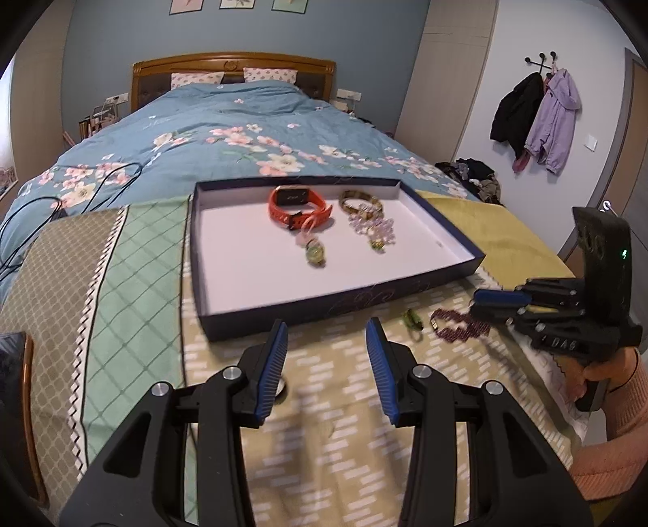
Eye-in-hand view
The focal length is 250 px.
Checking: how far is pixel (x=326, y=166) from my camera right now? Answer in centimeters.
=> Its depth is about 64 cm.
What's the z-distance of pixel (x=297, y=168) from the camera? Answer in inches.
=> Maybe 22 in.
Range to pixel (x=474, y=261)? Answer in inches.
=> Roughly 10 in.
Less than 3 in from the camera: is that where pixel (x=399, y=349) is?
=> No
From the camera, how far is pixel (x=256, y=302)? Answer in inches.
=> 7 in.
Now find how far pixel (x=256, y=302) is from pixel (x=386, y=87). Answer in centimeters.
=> My estimate is 273 cm.
